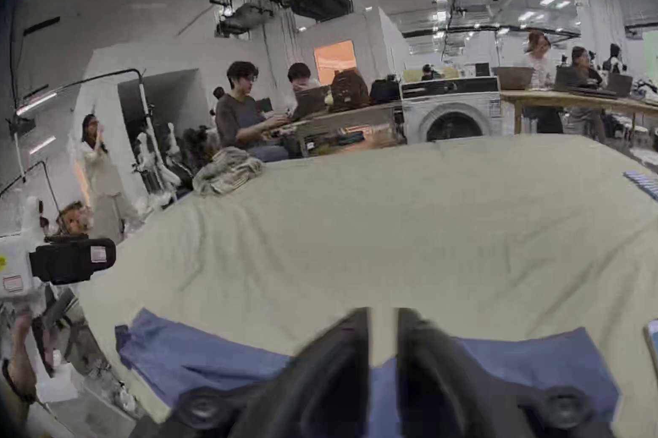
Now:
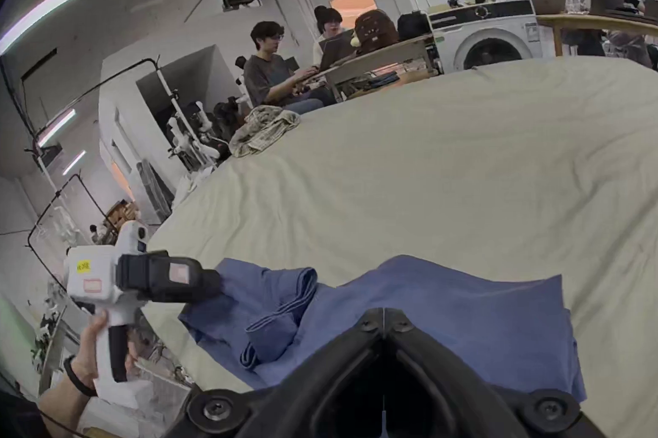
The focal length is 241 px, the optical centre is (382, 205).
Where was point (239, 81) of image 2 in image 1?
[212, 112]
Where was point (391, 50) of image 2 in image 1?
[361, 112]
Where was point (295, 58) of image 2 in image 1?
[270, 99]
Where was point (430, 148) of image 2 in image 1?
[382, 224]
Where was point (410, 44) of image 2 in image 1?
[380, 109]
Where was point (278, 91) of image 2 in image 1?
[247, 134]
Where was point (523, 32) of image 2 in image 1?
[486, 108]
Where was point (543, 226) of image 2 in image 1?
[473, 306]
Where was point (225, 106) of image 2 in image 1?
[195, 133]
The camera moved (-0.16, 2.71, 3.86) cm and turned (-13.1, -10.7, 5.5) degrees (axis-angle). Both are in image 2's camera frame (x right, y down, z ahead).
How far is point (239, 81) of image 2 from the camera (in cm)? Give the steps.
Match in image 1: (212, 112)
Lens distortion: too large to triangulate
Depth ≈ 301.4 cm
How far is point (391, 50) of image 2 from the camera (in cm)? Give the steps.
Match in image 1: (361, 112)
Lens distortion: too large to triangulate
Depth ≈ 122.9 cm
